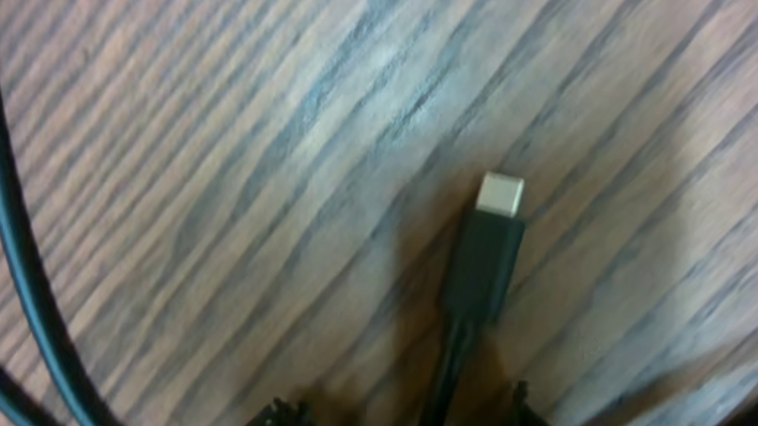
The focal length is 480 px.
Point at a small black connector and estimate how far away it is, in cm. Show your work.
Position in the image: (482, 260)
Opposite edges: (466, 319), (506, 176)
Size in pixels = √((506 − 466)² + (319 − 176)²) = 148 px
True size ≈ 2.9 cm
Distance from the camera = focal length × true size ÷ size in pixels = 480 × 2.9 ÷ 148 = 9.4 cm
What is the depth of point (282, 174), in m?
0.10
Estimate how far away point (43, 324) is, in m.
0.10
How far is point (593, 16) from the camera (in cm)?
8.8
